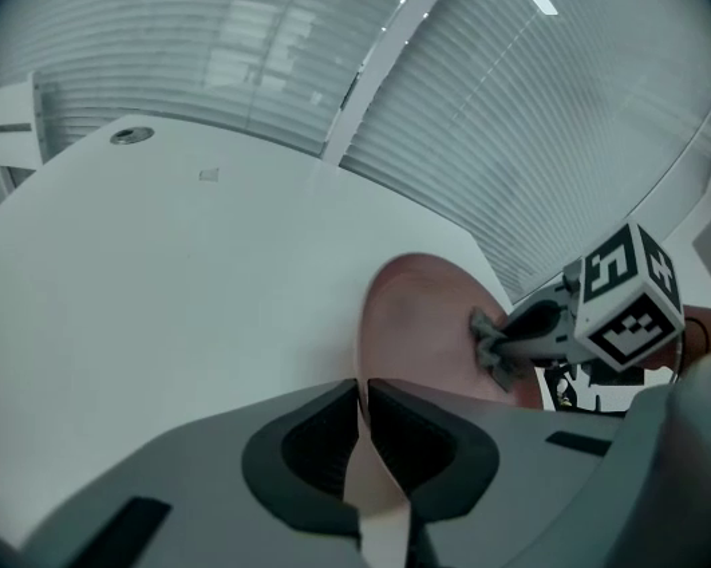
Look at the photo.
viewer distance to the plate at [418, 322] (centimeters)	17.7
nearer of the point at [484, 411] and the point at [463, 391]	point at [484, 411]
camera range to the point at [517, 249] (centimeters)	56.1
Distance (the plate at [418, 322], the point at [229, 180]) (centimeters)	24.9
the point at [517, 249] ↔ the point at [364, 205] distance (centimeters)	59.1
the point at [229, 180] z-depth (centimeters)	19.1
